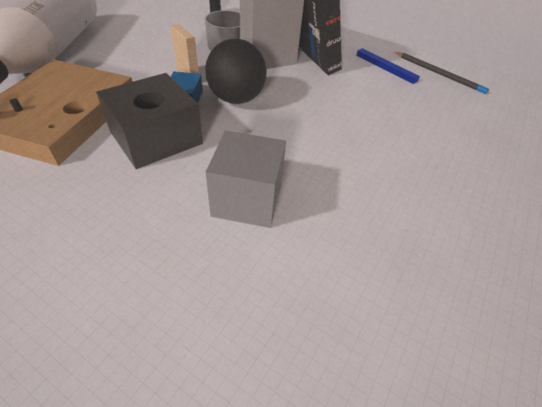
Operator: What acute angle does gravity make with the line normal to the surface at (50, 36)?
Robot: About 80 deg
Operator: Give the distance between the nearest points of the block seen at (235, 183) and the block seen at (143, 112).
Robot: About 5.0 cm
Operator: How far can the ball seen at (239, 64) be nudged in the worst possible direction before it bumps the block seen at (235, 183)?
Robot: About 9.2 cm
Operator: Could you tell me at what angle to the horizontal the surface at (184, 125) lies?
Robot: About 90 deg
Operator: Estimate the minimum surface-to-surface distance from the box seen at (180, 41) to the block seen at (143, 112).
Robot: About 5.6 cm
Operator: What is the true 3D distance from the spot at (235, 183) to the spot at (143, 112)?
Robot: About 11.5 cm
